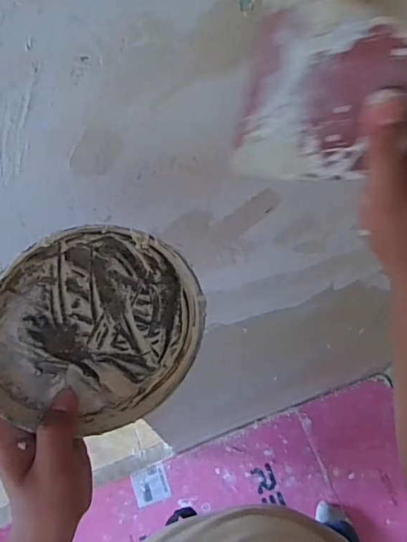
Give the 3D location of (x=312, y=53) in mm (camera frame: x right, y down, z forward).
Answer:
(53, -106, 237)

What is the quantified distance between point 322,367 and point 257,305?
56.4cm

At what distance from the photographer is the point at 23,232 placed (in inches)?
13.53

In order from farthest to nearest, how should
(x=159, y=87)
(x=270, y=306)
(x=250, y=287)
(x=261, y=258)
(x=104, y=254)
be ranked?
(x=270, y=306), (x=250, y=287), (x=261, y=258), (x=104, y=254), (x=159, y=87)

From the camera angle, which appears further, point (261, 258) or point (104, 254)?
point (261, 258)

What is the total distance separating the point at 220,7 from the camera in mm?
251

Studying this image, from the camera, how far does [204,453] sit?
1424mm

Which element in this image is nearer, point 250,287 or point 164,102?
point 164,102

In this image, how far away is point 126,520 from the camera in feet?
4.474

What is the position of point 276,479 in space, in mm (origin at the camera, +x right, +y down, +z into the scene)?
(208, 594, 1399)

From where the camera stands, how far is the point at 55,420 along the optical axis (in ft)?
1.059

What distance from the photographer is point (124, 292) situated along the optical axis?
334 mm

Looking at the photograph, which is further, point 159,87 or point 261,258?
point 261,258

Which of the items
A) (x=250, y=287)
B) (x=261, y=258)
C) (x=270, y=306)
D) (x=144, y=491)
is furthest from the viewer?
(x=144, y=491)

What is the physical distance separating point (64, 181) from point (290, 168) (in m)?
0.145

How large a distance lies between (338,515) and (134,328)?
49.16 inches

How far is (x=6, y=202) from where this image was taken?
0.314m

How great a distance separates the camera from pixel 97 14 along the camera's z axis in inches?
9.00

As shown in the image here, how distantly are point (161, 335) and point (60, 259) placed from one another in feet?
0.310

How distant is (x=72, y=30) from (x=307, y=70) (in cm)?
11.7

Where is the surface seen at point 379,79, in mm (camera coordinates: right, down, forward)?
(88, -96, 243)

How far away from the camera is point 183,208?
39.7 cm
